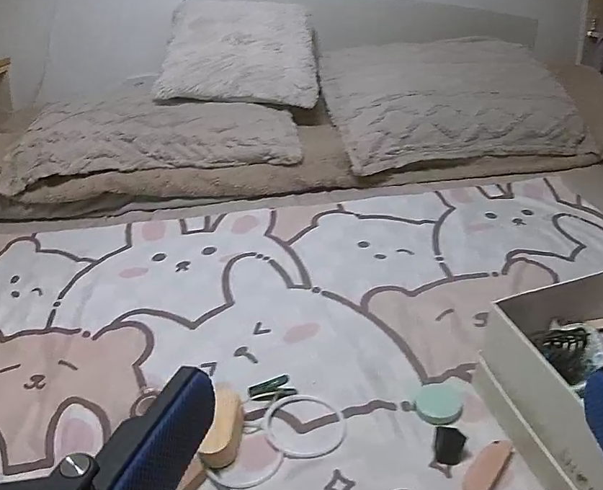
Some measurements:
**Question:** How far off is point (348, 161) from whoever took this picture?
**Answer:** 93.2 cm.

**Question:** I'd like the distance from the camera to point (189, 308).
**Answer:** 60.1 cm.

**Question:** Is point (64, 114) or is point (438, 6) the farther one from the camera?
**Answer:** Point (438, 6).

